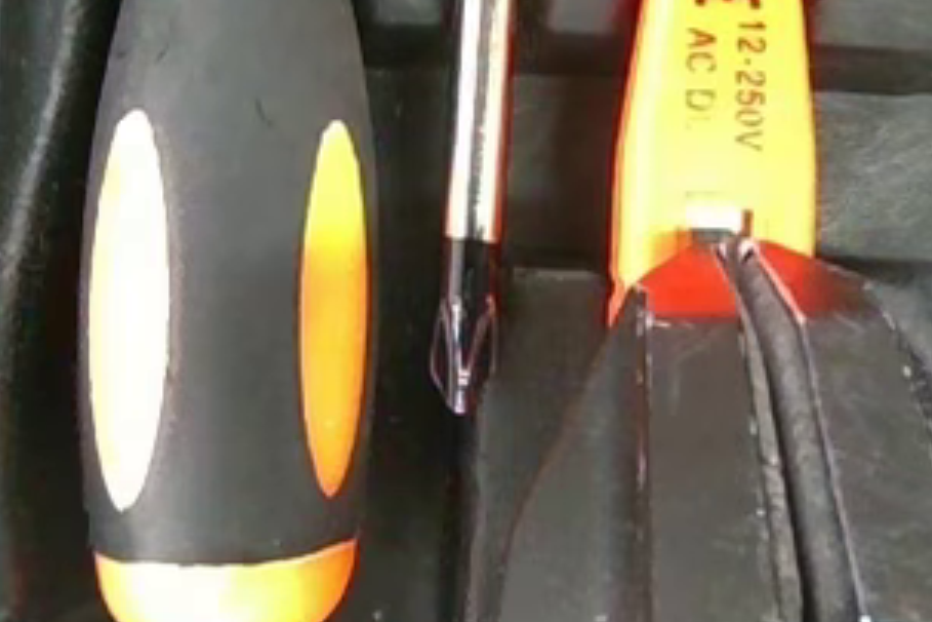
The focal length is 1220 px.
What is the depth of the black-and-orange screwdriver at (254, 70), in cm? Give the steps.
Real size ≈ 2.0 cm
Edges: (110, 68), (362, 73)
Size in pixels = √((362 - 110)² + (73 - 68)²) = 252 px
Distance from the camera = focal length · real size / size in pixels = 1220 · 2.0 / 252 = 9.7 cm
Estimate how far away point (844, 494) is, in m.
0.063
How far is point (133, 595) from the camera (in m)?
0.092
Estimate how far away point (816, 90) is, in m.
0.118
